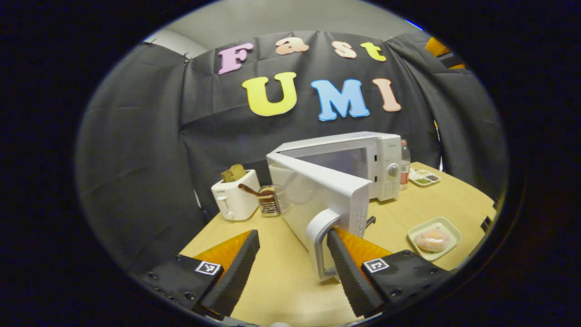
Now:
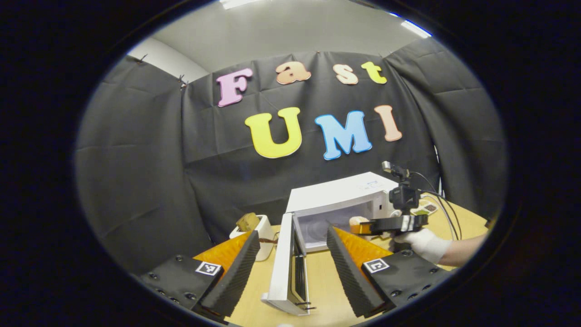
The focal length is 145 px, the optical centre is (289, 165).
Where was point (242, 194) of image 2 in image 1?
[234, 153]
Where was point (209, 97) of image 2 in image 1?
[210, 67]
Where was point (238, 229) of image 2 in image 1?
[222, 181]
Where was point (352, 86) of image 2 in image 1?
[350, 60]
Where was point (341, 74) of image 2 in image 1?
[339, 49]
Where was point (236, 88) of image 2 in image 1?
[236, 58]
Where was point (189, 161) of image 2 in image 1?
[185, 123]
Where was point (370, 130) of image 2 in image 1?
[367, 98]
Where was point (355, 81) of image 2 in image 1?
[353, 55]
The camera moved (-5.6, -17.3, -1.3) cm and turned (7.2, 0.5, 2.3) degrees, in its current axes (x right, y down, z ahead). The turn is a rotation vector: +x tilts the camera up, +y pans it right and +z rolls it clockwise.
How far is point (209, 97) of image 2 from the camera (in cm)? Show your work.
Match in image 1: (210, 67)
Lens distortion: too large to triangulate
Depth by eye ≈ 90.0 cm
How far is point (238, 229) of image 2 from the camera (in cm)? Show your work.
Match in image 1: (222, 181)
Lens distortion: too large to triangulate
Depth by eye ≈ 58.8 cm
